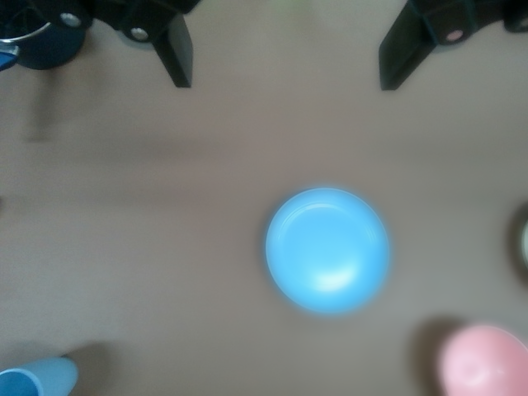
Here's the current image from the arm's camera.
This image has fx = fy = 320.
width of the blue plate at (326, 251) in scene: 20 centimetres
